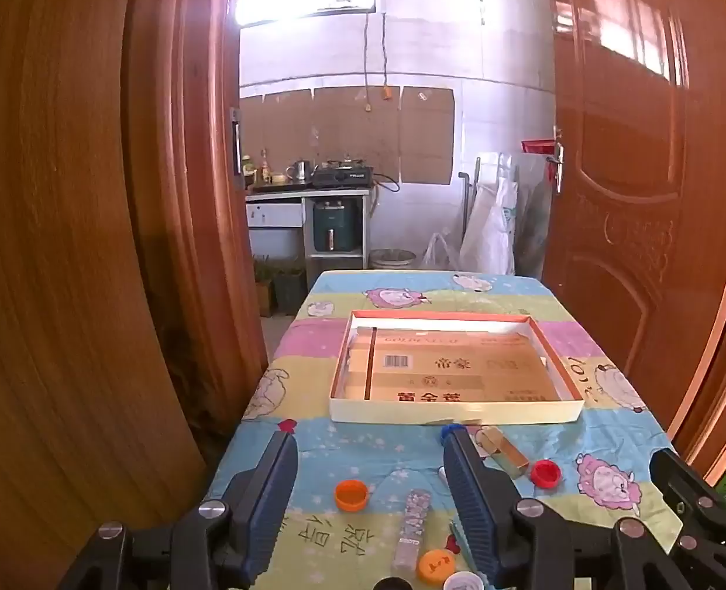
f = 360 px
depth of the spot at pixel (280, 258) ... 227.3 cm
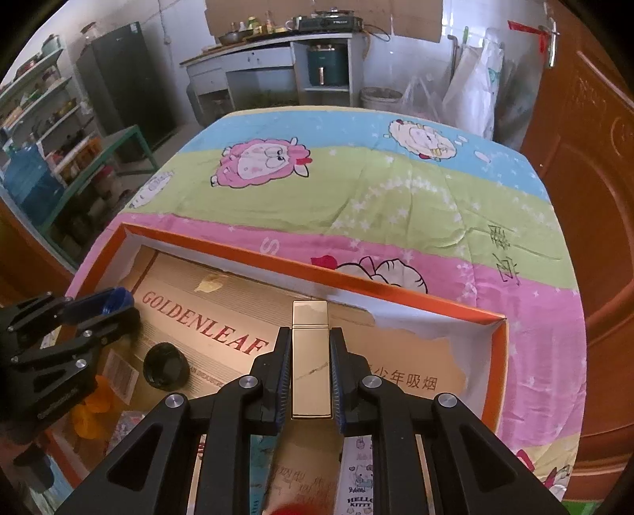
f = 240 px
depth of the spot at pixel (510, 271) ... 14.8 cm
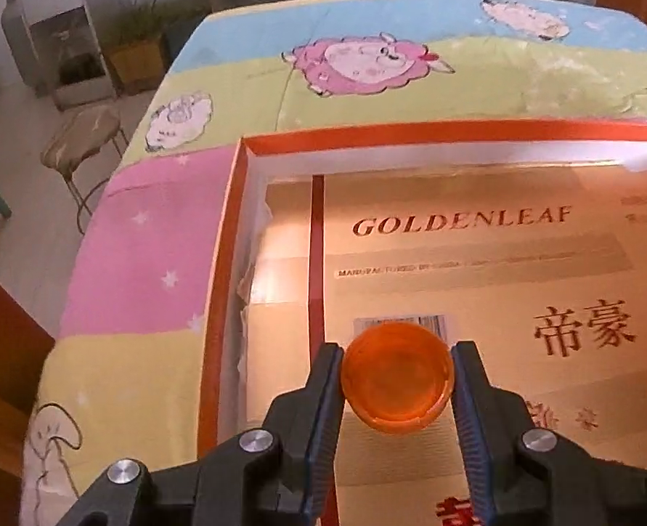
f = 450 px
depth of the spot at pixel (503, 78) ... 30.1 cm
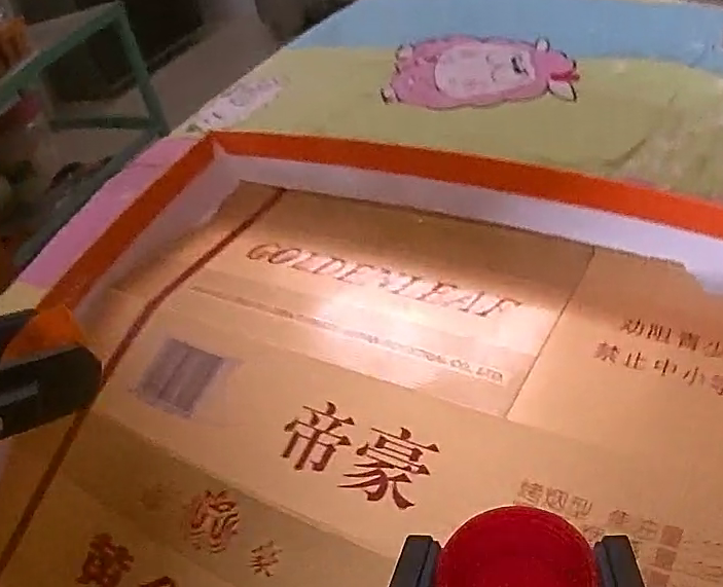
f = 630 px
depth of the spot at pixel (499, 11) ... 43.4 cm
